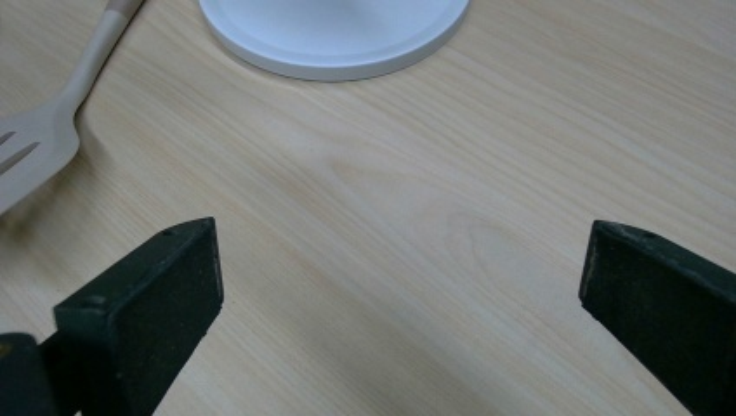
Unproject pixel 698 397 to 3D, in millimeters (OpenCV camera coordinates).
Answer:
(54, 31, 61)

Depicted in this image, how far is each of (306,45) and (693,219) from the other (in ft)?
0.83

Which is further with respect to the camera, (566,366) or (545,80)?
(545,80)

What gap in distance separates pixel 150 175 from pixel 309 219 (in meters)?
0.10

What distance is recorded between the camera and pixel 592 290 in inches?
3.29

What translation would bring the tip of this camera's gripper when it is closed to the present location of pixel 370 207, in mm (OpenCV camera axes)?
(-7, -7, 101)

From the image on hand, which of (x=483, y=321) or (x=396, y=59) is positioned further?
(x=396, y=59)

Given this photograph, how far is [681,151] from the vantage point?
22.9cm

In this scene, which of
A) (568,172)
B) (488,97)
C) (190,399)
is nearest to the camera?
(190,399)

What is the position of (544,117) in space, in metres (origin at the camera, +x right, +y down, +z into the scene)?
(0.113, -0.058, 0.240)

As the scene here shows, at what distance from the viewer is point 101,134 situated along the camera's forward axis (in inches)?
9.21

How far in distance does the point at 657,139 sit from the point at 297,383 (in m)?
0.25

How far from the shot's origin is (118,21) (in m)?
0.26

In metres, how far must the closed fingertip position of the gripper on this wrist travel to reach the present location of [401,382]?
0.10

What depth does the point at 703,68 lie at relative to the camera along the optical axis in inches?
10.17

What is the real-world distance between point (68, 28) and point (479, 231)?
0.32 m

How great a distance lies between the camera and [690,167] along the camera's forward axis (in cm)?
22.5

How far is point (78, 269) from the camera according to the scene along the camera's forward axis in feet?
0.65

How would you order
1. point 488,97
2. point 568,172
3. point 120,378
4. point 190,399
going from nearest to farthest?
point 120,378 < point 190,399 < point 568,172 < point 488,97

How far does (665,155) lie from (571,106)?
0.06m

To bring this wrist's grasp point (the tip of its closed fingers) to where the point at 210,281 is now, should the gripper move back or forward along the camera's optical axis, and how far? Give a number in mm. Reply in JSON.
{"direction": "back", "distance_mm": 26}

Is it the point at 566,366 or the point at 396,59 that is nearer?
the point at 566,366

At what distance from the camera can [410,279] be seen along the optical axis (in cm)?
19.6

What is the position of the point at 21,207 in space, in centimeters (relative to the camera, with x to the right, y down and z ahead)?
(-19.6, 0.0, 21.3)

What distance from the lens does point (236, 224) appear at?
209mm

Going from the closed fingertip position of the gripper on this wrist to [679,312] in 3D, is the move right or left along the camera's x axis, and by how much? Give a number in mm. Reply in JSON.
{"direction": "right", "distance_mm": 44}
